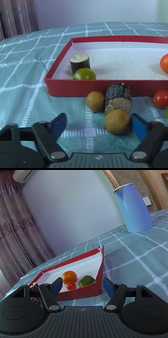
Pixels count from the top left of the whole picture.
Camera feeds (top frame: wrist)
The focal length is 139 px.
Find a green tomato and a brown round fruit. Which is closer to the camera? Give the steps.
Green tomato: at (84, 73), depth ≈ 20.4 cm
Brown round fruit: at (117, 122), depth ≈ 14.4 cm
Compare the depths: 14.4 < 20.4
Answer: brown round fruit
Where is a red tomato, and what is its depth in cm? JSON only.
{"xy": [162, 98], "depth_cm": 17.0}
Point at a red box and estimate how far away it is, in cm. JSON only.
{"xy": [136, 86], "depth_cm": 18.5}
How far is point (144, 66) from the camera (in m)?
0.268
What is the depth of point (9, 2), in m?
0.759
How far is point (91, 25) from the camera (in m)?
0.597
